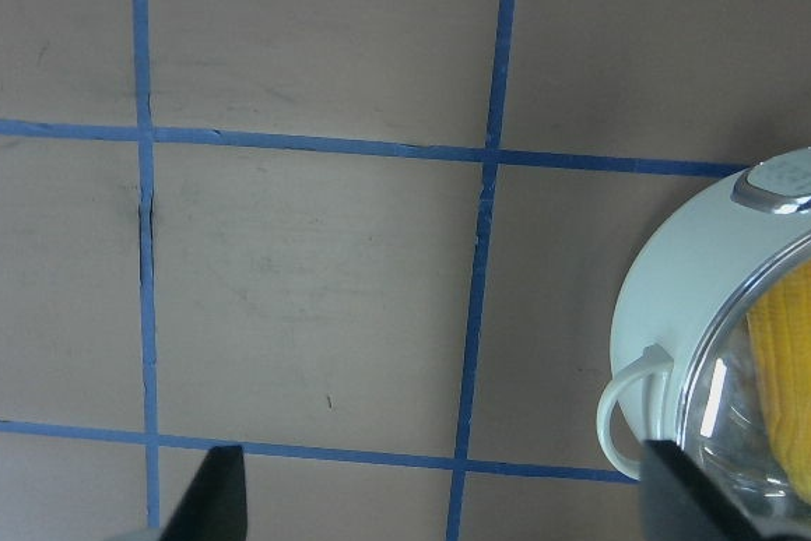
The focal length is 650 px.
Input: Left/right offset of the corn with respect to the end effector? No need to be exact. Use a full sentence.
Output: The left-right offset of the corn with respect to the end effector is 22 centimetres to the right.
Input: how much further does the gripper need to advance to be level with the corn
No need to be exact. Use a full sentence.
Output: Ignoring sideways offset, the corn is ahead of the fingertips along the tool axis by 20 centimetres.
